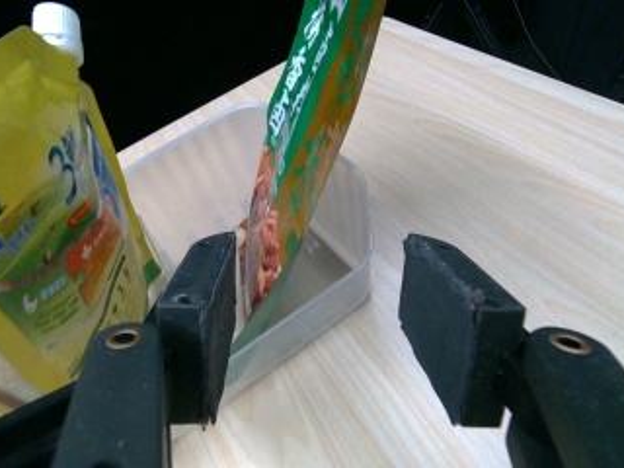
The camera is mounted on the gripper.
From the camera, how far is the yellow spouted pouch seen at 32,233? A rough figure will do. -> Approximately 15 cm.
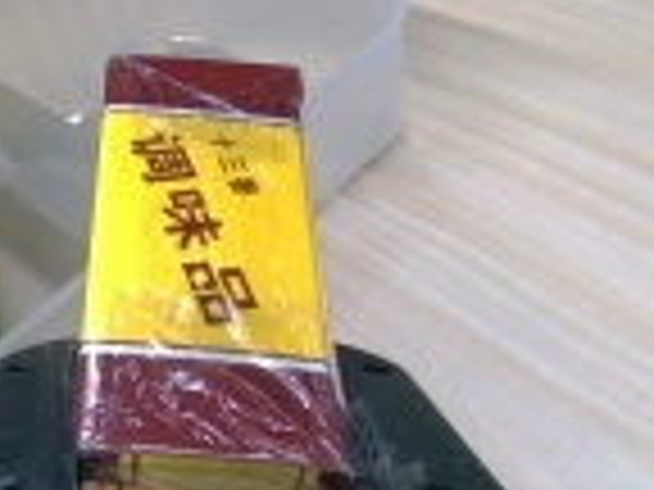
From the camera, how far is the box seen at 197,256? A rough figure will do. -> Approximately 9 cm.
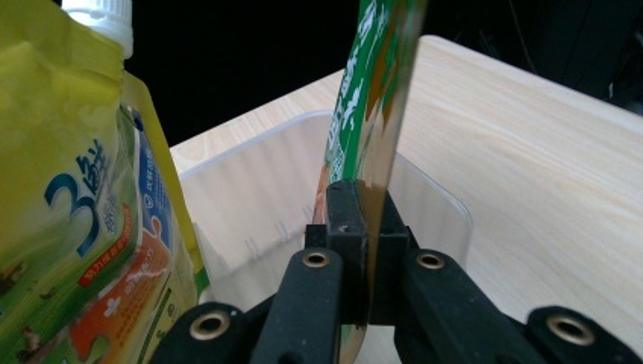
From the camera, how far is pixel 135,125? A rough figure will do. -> Approximately 14 cm.
